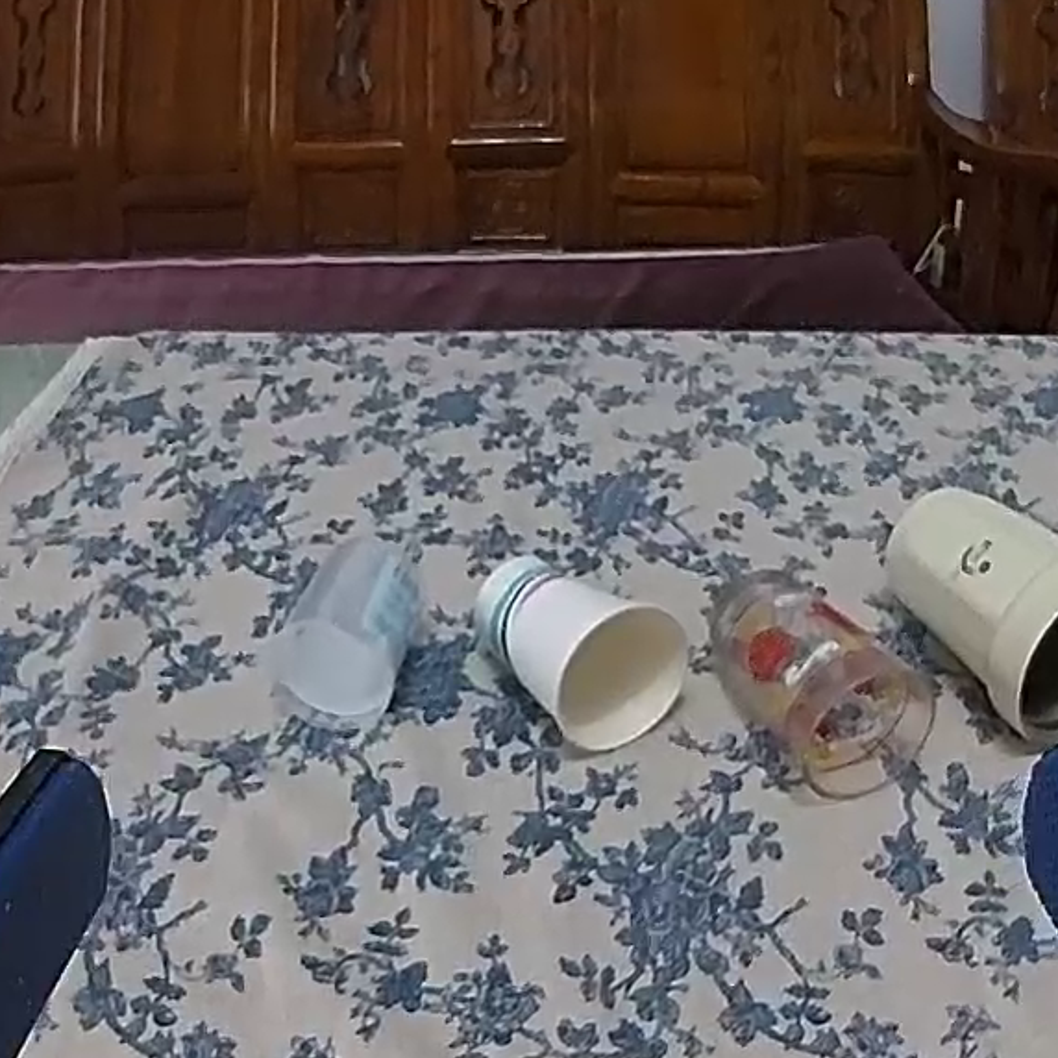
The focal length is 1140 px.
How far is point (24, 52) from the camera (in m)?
1.50
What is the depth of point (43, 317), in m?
1.31
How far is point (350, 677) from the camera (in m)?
0.49
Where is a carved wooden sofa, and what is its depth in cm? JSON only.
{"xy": [296, 65], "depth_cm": 151.6}
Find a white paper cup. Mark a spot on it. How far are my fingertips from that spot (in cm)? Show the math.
Where the fingertips would meet: pixel (568, 728), depth ≈ 13.1 cm
White paper cup: pixel (587, 648), depth ≈ 47.5 cm
Forward = object depth - fingertip depth = 47.5 - 13.1 = 34.4 cm
Right of the fingertips ≈ 0.7 cm
Down from the fingertips ≈ 5.6 cm
Total distance = √(forward² + right² + down²) = √(34.4² + 0.7² + 5.6²) = 34.9 cm
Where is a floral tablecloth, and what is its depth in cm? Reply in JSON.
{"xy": [574, 1027], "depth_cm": 35.7}
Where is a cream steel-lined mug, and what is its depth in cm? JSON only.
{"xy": [1027, 620], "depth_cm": 46.2}
